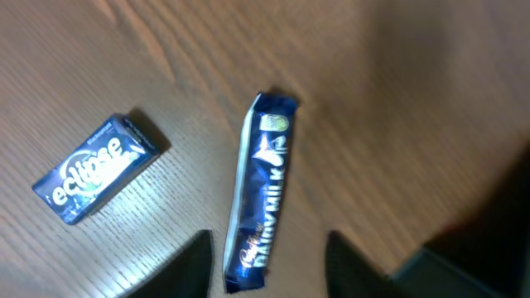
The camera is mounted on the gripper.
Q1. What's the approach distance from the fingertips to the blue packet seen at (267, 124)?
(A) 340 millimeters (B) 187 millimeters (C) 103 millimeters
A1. (C)

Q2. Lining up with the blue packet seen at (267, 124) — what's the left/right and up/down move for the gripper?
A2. 1 millimeter right, 6 millimeters up

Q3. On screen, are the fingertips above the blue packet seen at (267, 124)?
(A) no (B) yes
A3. (A)

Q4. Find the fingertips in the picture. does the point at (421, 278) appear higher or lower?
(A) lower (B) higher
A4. (A)

